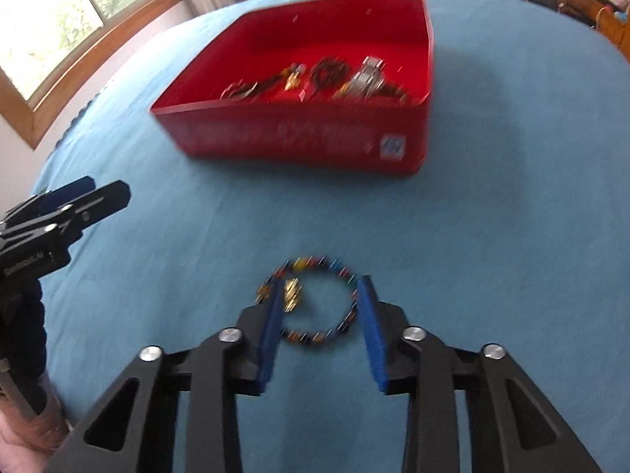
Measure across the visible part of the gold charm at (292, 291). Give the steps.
Real span: about 2.1 cm
Opposite edges: (292, 278), (292, 310)
Span in pixels = 310 - 278 = 32 px
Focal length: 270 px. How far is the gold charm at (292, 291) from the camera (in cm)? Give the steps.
Depth = focal length * real span / span in pixels = 270 * 2.1 / 32 = 17.7 cm
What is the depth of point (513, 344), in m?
0.125
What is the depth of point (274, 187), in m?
0.218
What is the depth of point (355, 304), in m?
0.160
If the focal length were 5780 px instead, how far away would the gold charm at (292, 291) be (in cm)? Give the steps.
Depth = focal length * real span / span in pixels = 5780 * 2.1 / 32 = 379.3 cm
